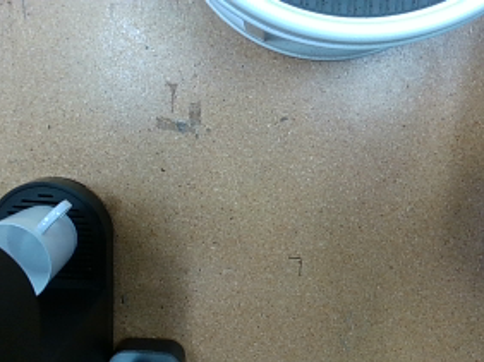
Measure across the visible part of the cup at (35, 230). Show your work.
Real span ≈ 6.2 cm
Edge pixels: (18, 212), (66, 262)
Span in pixels = √((66 - 18)² + (262 - 212)²) = 69 px
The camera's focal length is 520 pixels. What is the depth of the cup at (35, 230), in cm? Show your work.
Depth = focal length · real span / span in pixels = 520 · 6.2 / 69 = 46.7 cm
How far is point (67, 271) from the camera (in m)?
0.534
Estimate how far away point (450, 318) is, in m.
0.568
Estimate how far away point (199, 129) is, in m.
0.529
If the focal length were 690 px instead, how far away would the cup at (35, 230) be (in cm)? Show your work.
Depth = focal length · real span / span in pixels = 690 · 6.2 / 69 = 62.0 cm
